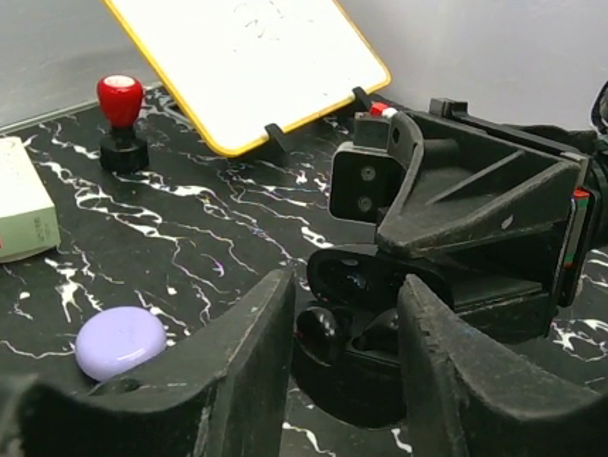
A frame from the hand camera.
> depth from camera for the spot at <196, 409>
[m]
0.067
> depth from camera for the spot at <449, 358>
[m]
0.088
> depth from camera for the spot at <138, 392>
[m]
0.073
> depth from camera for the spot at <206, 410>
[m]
0.071
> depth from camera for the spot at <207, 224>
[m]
0.447
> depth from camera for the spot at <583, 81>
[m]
0.580
